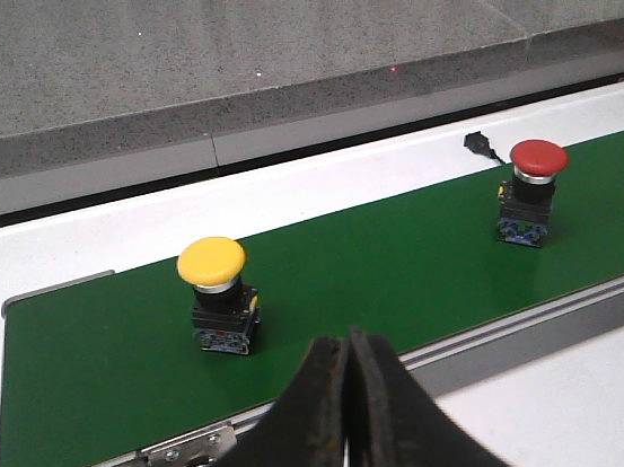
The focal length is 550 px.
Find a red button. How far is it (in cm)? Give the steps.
Pixel: (536, 157)
Endpoints: (511, 157), (568, 157)
Size in pixels = 568 − 511 = 57 px
Actual size ≈ 3.7 cm
Distance from the camera = focal length × actual size / size in pixels = 550 × 3.7 / 57 = 35.7 cm
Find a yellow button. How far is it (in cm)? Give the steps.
Pixel: (212, 260)
Endpoints: (177, 261), (244, 261)
Size in pixels = 244 − 177 = 67 px
Actual size ≈ 3.8 cm
Distance from the camera = focal length × actual size / size in pixels = 550 × 3.8 / 67 = 31.2 cm
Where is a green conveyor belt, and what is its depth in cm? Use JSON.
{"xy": [107, 375], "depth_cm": 35.3}
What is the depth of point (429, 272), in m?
0.407
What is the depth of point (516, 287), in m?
0.393
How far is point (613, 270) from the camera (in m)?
0.402
